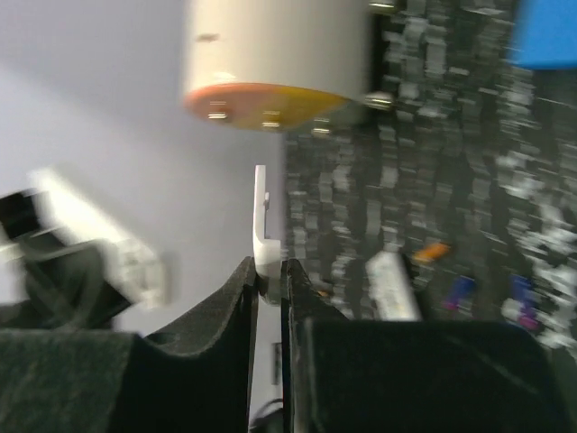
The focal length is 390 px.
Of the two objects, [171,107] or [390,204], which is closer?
[390,204]

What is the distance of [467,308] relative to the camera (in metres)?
0.399

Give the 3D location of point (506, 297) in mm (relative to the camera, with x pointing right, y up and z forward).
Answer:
(202, -75, 359)

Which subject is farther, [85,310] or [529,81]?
[529,81]

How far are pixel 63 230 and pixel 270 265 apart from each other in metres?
0.231

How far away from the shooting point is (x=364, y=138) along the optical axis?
1.909 ft

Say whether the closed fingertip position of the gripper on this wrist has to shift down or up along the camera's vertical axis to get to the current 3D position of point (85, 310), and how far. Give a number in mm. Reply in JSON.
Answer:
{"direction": "down", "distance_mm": 52}

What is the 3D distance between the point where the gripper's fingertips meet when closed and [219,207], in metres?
0.705

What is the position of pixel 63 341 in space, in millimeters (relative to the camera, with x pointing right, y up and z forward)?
(-19, -11, 33)

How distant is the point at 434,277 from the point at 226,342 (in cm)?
41.7

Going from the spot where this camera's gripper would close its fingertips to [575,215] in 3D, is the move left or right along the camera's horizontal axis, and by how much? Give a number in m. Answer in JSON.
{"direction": "right", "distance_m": 0.233}

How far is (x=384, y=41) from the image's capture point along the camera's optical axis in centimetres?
53.3

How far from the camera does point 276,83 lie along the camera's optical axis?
1.360 ft

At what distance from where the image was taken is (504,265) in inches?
14.21

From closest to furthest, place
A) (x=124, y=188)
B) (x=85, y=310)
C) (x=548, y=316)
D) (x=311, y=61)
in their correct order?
(x=85, y=310)
(x=548, y=316)
(x=311, y=61)
(x=124, y=188)

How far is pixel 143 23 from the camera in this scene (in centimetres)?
77.8

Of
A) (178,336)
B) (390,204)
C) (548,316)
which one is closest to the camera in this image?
(178,336)

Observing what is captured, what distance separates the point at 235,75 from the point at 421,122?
224mm

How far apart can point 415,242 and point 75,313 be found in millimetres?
367

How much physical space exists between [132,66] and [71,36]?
0.115m

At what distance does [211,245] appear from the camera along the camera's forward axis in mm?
834

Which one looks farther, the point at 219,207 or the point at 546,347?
the point at 219,207

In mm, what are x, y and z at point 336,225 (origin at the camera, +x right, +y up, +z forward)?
(81, -16, 655)

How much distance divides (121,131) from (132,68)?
0.417ft

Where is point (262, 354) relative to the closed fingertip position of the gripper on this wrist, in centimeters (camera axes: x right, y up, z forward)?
(0.4, 0.4, -10.7)

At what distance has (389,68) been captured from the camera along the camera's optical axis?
52.5 centimetres

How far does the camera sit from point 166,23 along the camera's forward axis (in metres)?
0.793
